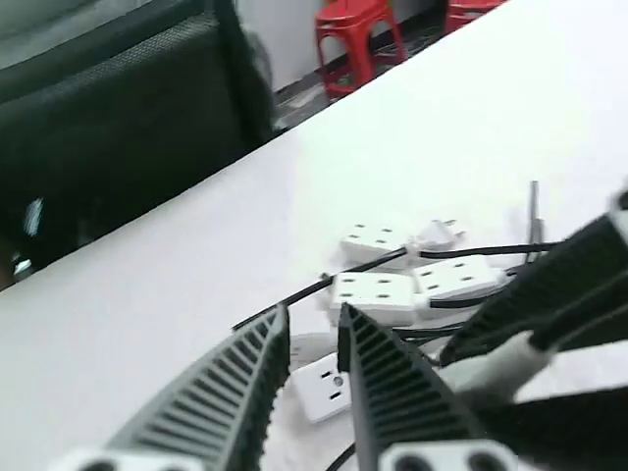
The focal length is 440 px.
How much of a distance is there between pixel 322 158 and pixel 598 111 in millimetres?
250

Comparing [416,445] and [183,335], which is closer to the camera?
[416,445]

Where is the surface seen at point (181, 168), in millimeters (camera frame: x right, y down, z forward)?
(-186, -93, 615)

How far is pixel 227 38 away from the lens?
564 millimetres

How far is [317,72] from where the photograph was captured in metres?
2.23

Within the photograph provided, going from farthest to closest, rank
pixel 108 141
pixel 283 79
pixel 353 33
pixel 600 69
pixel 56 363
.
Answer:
pixel 283 79 > pixel 353 33 > pixel 108 141 > pixel 600 69 > pixel 56 363

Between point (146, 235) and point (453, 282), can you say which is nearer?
point (453, 282)

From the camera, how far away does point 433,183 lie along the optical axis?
1.238 ft

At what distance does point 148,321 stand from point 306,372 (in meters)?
0.16

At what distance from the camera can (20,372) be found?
1.169 feet

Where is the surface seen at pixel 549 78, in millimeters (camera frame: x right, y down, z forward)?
(232, -155, 439)

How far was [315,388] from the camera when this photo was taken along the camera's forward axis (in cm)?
24.7

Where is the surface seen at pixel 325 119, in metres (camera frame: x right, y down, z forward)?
(0.012, -0.135, 0.516)

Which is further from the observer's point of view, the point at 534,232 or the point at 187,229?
the point at 187,229

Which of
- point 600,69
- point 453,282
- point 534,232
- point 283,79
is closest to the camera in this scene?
point 453,282

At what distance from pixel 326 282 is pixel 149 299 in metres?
0.16

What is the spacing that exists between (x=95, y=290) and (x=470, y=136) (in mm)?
372

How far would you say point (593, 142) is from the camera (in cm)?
35.7

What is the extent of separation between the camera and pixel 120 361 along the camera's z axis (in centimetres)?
33.3

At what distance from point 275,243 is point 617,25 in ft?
1.45

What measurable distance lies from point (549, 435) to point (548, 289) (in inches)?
1.46

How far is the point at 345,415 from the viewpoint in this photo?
251 millimetres

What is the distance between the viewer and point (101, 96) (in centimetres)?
50.4
